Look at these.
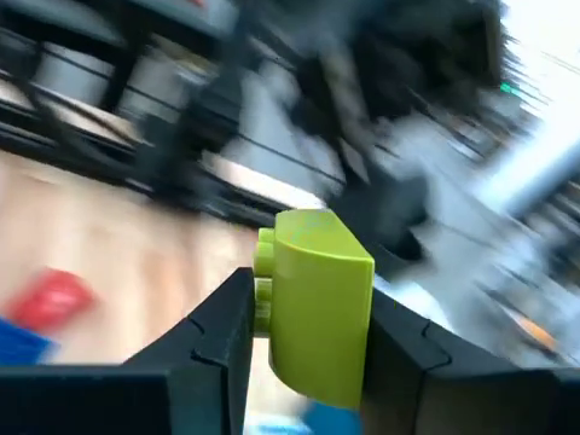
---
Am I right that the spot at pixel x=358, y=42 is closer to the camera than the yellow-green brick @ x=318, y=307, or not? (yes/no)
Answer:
No.
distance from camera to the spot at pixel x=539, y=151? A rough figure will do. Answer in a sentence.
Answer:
It's about 12 feet away.
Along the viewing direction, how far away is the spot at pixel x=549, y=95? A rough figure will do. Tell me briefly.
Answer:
Somewhere near 12 feet.
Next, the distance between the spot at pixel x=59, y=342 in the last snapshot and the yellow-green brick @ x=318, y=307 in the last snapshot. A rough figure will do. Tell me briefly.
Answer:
1 foot or so.
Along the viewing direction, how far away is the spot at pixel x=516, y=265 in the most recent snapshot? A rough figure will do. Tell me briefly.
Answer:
About 12 feet.
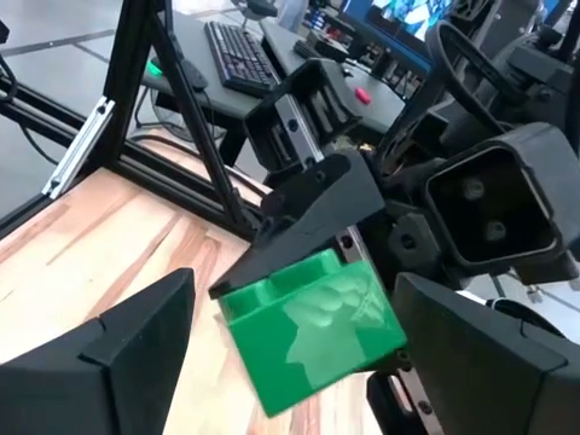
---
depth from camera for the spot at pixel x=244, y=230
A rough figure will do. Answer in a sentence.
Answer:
It's 2 feet away.
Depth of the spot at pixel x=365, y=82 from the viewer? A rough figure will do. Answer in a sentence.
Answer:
Its depth is about 4 feet.
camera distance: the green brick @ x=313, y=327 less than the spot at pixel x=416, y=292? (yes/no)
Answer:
Yes.
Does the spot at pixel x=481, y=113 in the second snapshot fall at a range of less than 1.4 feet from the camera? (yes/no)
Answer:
Yes.
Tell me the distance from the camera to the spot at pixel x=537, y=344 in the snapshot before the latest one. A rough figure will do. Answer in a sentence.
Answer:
It's roughly 10 feet from the lens.
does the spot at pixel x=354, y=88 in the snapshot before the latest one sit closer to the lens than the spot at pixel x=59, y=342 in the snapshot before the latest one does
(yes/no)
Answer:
Yes.
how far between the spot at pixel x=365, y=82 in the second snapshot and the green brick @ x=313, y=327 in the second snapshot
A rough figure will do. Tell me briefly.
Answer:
Approximately 4 feet.
